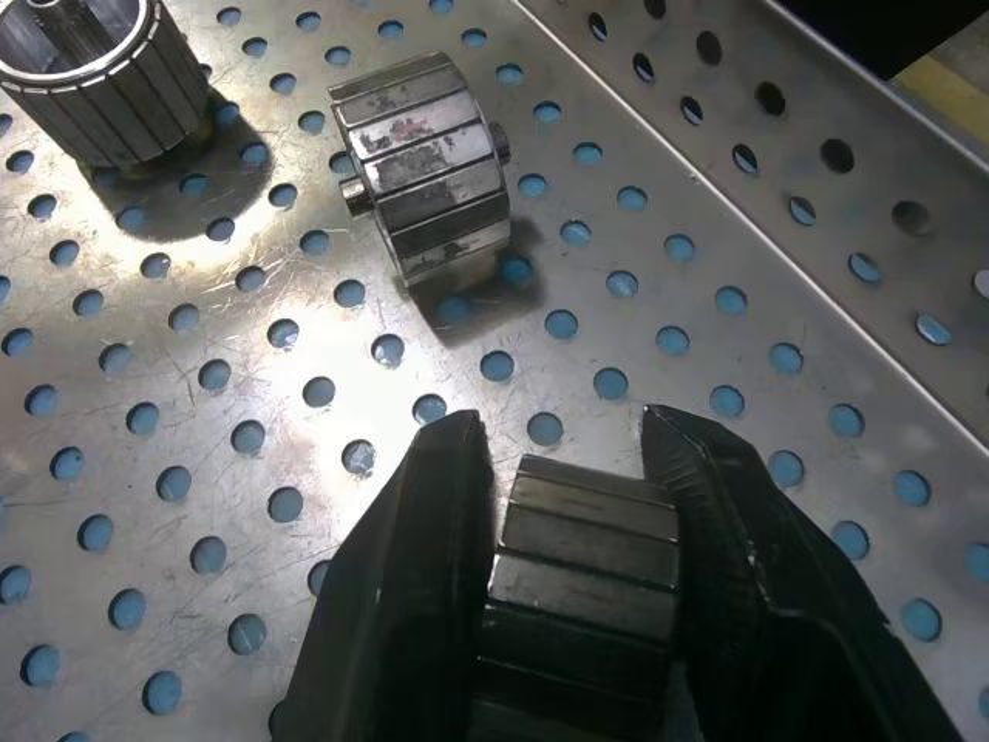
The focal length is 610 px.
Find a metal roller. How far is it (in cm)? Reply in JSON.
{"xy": [427, 155], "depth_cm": 10.4}
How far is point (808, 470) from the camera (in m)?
0.110
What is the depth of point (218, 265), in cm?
12.9
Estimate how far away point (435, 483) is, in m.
0.076
